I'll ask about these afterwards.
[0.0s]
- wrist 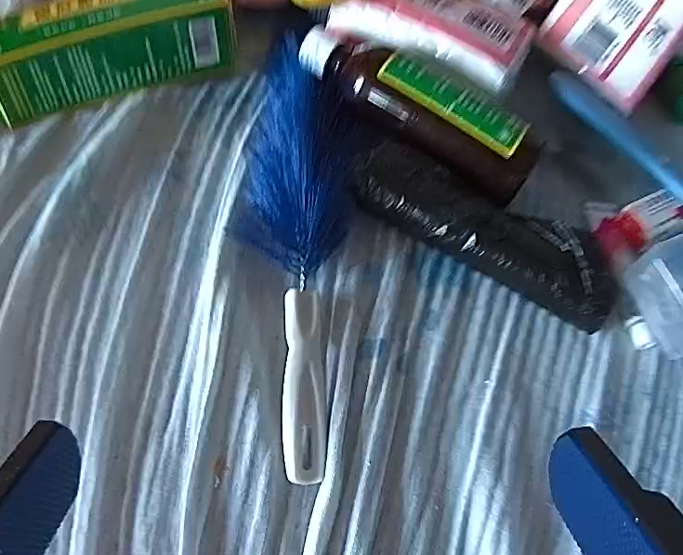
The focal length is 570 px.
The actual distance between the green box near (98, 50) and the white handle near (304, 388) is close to 23.3 cm.
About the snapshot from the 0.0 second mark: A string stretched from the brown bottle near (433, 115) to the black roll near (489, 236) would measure 7.2 cm.
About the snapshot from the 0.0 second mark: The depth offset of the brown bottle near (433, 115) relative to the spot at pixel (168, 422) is 5.1 cm.
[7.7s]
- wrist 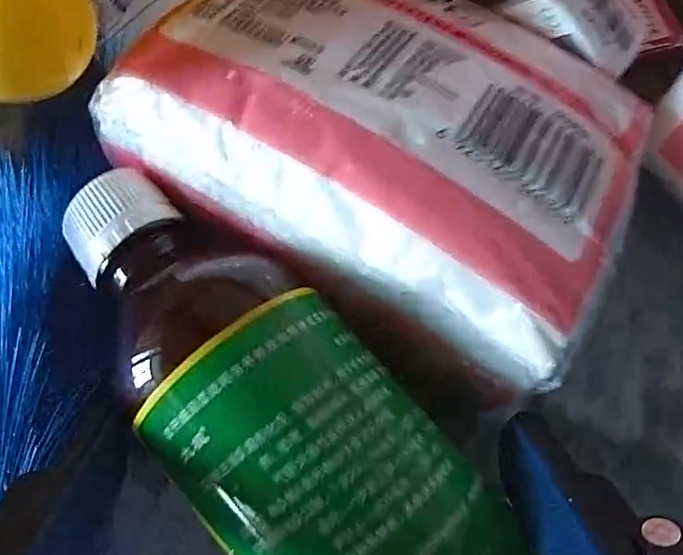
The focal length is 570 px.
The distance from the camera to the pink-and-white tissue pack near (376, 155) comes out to 10.4 cm.
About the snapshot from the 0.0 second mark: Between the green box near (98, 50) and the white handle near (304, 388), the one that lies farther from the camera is the green box.
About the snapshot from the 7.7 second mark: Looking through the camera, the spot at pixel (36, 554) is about 6.6 cm away.
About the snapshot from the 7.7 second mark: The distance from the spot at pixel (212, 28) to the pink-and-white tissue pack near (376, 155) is 4.8 cm.
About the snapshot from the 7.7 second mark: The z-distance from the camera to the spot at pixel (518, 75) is 11.6 cm.
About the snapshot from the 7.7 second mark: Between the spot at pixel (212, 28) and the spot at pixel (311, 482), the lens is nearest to the spot at pixel (311, 482).
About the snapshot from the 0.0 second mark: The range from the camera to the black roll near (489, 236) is 28.4 cm.
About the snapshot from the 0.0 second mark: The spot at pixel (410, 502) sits 24.2 cm from the camera.
